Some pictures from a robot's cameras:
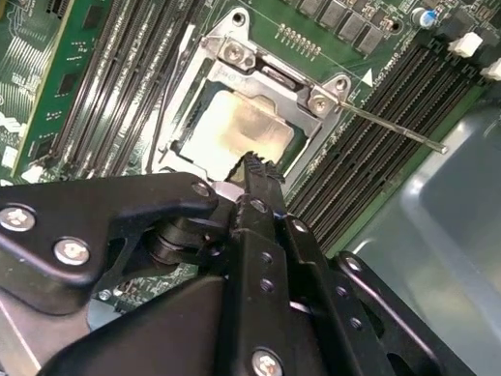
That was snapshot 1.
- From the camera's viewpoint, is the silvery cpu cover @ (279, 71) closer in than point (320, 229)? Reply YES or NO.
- YES.
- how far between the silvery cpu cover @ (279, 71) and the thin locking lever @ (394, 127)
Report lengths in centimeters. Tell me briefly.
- Around 6.5cm.
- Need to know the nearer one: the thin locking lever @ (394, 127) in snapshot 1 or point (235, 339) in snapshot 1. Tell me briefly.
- Point (235, 339) in snapshot 1, it seems.
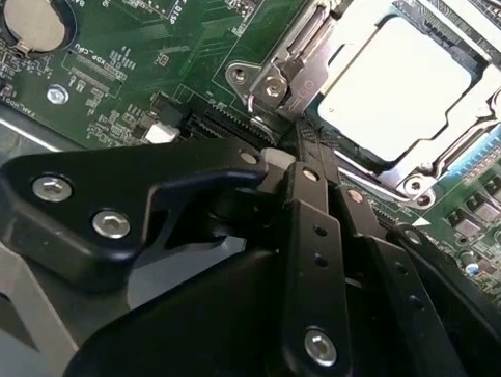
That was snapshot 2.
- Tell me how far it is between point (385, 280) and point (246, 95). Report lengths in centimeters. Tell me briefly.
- Looks like 8.9cm.
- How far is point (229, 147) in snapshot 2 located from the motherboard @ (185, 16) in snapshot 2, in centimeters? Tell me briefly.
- I get 5.6cm.
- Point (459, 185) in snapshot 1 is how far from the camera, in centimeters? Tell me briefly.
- Somewhere near 18.5cm.
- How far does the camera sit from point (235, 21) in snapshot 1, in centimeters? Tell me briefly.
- That's 16.9cm.
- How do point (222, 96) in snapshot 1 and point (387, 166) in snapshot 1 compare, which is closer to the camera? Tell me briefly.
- I'd say point (222, 96) in snapshot 1.
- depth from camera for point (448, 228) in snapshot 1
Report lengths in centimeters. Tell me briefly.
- Approximately 17.8cm.
